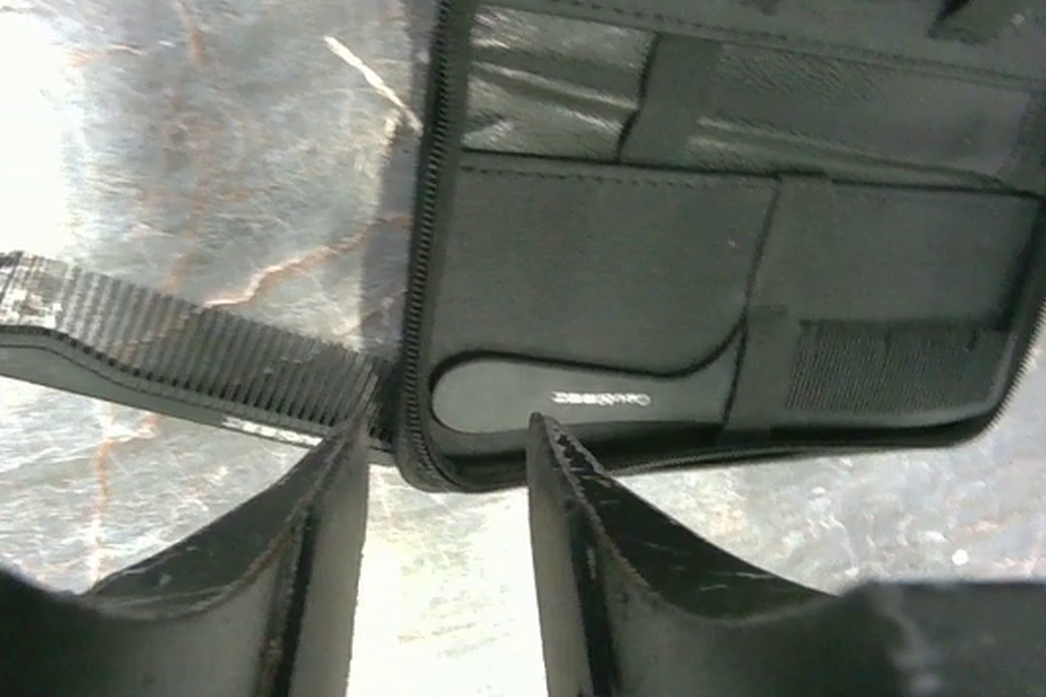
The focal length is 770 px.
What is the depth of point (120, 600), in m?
0.068
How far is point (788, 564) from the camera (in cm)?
29.4
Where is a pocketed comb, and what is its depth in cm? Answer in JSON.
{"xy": [602, 392], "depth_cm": 21.5}
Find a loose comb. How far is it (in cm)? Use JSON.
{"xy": [112, 339], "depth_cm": 17.1}
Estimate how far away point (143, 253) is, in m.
0.165
